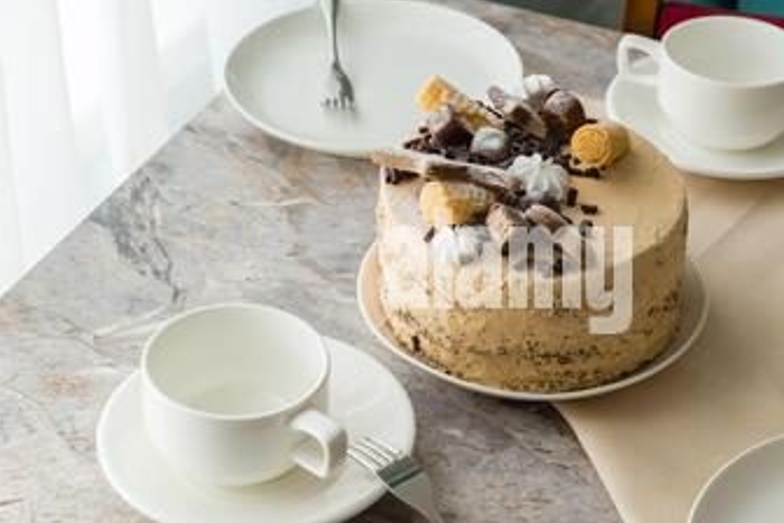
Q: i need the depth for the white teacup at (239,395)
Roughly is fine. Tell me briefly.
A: Somewhere near 112 centimeters.
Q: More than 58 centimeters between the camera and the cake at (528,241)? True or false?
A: True.
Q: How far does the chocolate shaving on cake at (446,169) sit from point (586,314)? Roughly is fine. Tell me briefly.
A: About 10 centimeters, straight-line.
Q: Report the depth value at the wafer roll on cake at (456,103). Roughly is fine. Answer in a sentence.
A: The wafer roll on cake at (456,103) sits about 123 centimeters away.
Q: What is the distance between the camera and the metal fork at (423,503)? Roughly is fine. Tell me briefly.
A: Maybe 110 centimeters.
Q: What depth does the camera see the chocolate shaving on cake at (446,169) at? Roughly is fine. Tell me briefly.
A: 118 centimeters.
